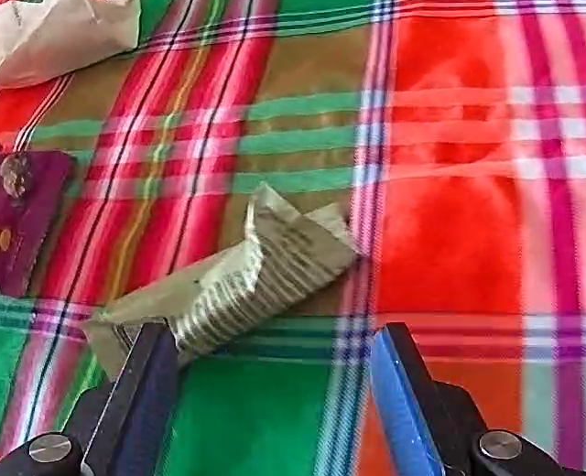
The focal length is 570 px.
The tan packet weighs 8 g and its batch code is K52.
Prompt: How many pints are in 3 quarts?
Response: 6 pints

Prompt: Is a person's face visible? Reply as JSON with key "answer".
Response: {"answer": "no"}

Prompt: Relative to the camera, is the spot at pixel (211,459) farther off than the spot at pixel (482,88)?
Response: No

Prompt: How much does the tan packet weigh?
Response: 8 g

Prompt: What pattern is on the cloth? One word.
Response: Plaid

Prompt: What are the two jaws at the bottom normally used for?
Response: Gripping and picking up objects

